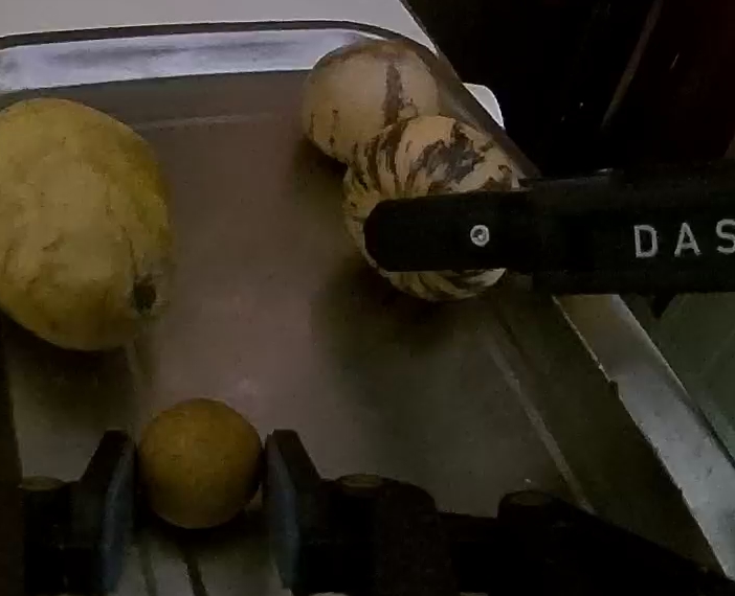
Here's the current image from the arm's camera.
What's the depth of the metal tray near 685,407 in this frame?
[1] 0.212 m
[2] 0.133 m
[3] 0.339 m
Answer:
1
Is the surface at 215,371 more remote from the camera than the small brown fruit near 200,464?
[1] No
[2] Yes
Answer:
2
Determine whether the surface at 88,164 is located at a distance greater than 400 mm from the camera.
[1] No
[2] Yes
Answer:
1
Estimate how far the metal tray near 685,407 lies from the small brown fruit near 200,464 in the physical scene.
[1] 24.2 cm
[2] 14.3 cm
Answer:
2
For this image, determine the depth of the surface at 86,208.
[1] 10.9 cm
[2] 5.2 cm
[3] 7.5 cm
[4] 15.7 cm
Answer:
4
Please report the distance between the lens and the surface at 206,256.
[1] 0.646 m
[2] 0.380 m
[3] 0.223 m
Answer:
3
